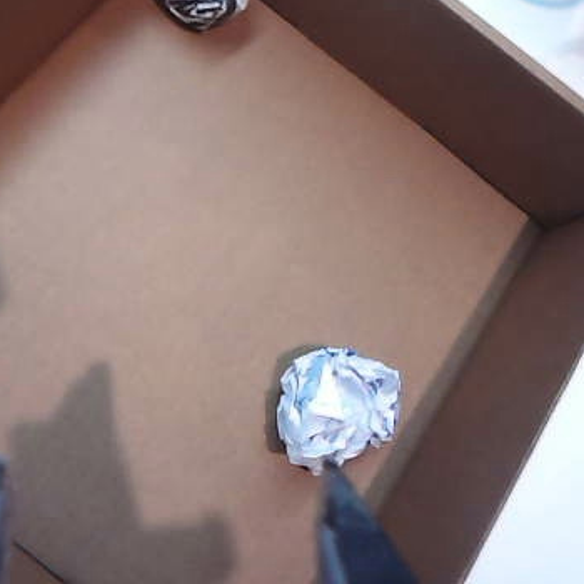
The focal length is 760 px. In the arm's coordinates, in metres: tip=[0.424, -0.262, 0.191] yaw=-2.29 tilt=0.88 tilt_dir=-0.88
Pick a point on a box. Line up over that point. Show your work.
Box: at (35, 224)
Going straight down, the gripper lands at: (111, 473)
Offset right in the picture ≈ -0.032 m
Offset up in the picture ≈ 0.077 m
Picture right, in the arm's axes = (cos(yaw), sin(yaw)) = (cos(-2.29), sin(-2.29)) = (-0.659, -0.752)
Picture up, in the arm's axes = (-sin(yaw), cos(yaw)) = (0.752, -0.659)
Move = offset right × picture right + offset up × picture up = -0.032 × (-0.659, -0.752) + 0.077 × (0.752, -0.659) = (0.079, -0.027) m
Goal = tip + move = (0.424, -0.262) + (0.079, -0.027) = (0.503, -0.289) m
Distance to move = √(0.079² + (-0.027)²) = 0.083 m
Lined up already (within 0.02 m)? 0.083 ≥ 0.02, so no
